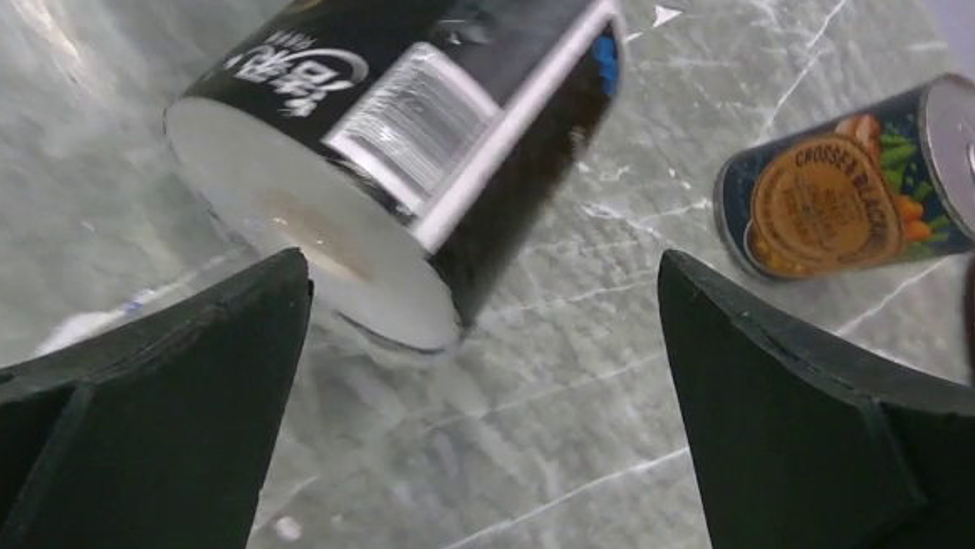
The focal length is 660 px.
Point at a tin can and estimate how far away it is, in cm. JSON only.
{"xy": [915, 178], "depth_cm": 25.2}
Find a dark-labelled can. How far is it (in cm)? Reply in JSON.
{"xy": [393, 130], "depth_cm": 14.5}
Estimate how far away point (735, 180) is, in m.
0.330
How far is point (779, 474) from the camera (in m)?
0.082
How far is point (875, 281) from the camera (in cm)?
39.2
